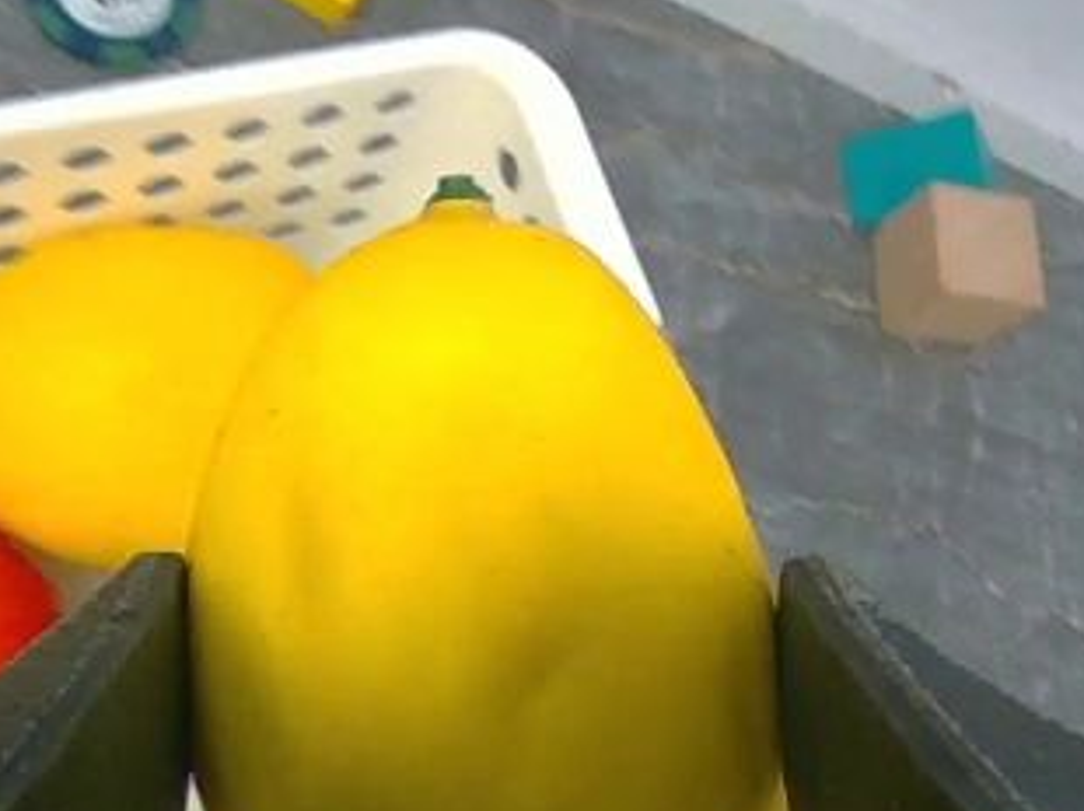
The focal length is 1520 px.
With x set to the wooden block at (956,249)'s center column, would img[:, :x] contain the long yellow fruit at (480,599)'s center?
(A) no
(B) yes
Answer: B
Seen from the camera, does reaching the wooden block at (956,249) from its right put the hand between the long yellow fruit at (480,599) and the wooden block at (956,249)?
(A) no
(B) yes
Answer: A
